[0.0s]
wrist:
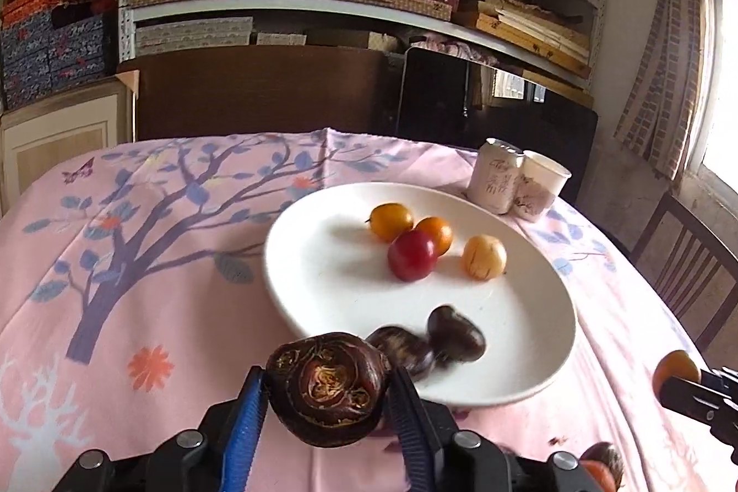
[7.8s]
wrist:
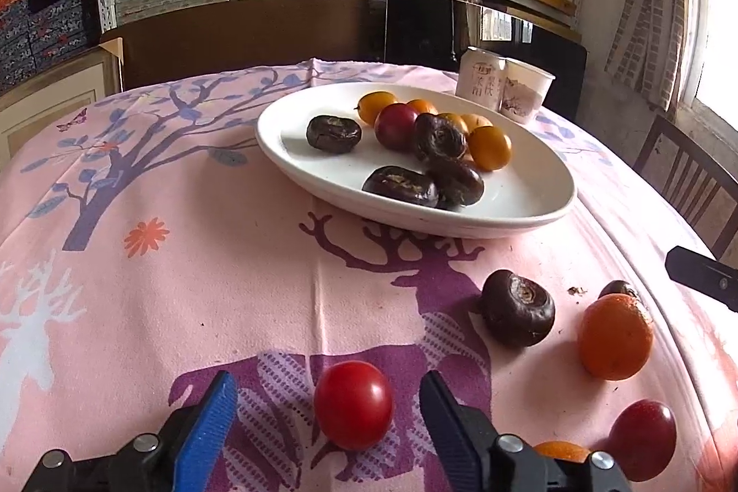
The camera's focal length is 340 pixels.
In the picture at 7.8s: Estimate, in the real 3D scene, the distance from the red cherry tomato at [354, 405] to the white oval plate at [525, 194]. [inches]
Roughly 8.9 inches
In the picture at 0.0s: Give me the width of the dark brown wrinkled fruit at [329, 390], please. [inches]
Roughly 1.6 inches
